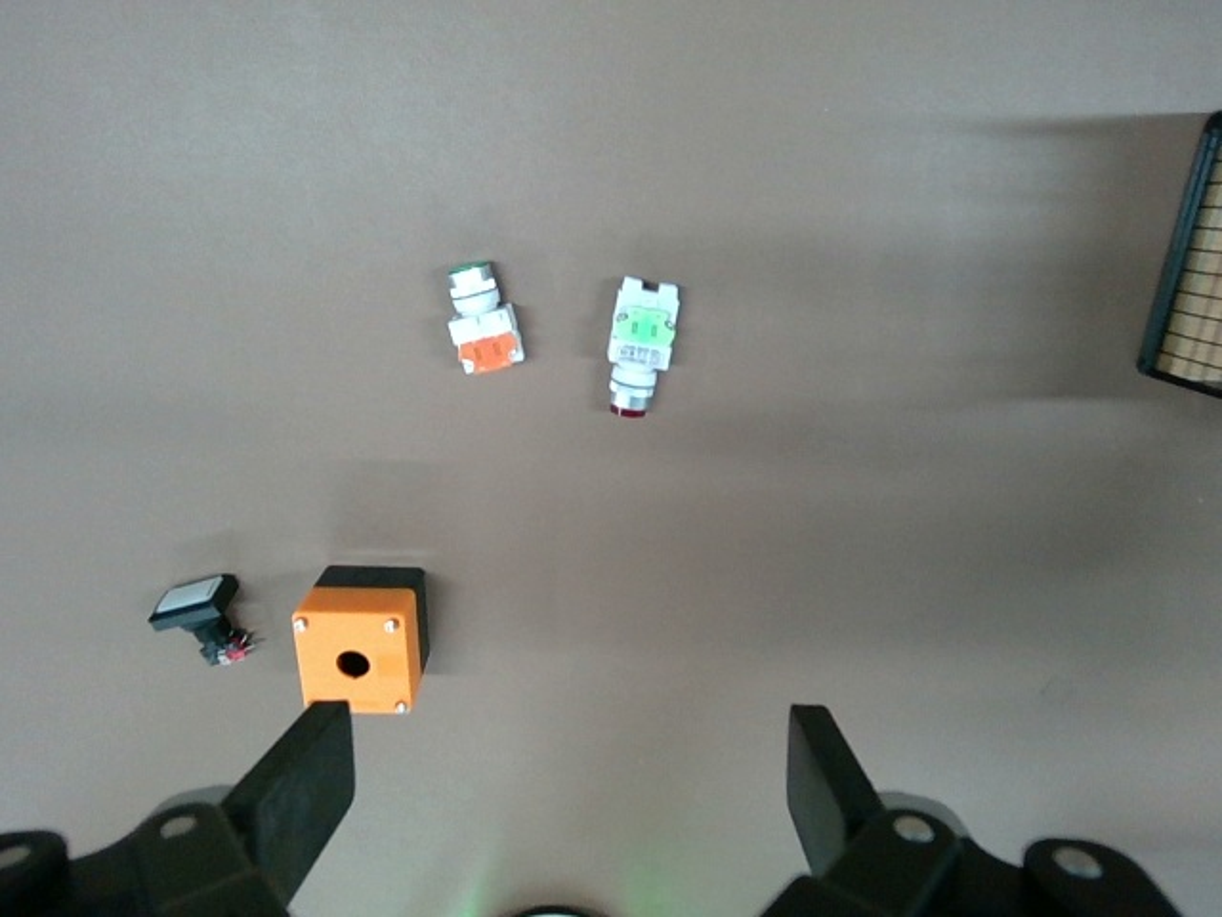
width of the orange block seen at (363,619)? 84 millimeters.
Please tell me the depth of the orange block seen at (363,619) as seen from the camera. 467 millimeters.
